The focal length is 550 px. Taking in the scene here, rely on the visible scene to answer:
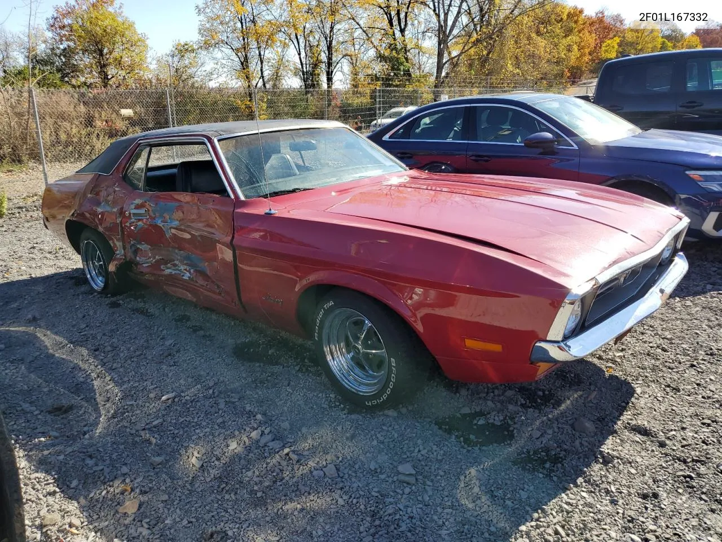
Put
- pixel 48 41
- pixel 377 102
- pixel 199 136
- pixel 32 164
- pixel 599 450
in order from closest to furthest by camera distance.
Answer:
pixel 599 450 → pixel 199 136 → pixel 32 164 → pixel 377 102 → pixel 48 41

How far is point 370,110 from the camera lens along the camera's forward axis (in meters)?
15.1

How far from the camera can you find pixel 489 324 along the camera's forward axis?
2365mm

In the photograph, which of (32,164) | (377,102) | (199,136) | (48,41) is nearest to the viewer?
(199,136)

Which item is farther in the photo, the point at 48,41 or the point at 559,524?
the point at 48,41

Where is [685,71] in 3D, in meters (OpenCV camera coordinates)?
(4.12, -2.53, 7.02)

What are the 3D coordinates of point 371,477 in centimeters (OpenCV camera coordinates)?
(5, 94, 251)

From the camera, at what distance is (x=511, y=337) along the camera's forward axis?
2340mm

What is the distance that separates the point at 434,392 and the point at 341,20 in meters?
23.9

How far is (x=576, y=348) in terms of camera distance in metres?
2.31

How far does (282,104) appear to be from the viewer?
43.7 feet

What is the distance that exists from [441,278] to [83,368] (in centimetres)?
257

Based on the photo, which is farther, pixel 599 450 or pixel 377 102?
pixel 377 102

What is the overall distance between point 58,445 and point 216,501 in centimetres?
103

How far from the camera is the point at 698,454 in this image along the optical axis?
2512mm

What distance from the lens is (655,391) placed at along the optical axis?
9.92 feet

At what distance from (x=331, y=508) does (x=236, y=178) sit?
210 cm

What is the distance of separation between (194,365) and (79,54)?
22.5 m

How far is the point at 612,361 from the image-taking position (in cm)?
336

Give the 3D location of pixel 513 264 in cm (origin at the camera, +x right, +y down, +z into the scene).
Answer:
(64, -3, 232)

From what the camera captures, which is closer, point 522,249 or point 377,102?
point 522,249

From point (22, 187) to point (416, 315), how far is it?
34.5 feet

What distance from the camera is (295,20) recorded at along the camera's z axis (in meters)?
22.0
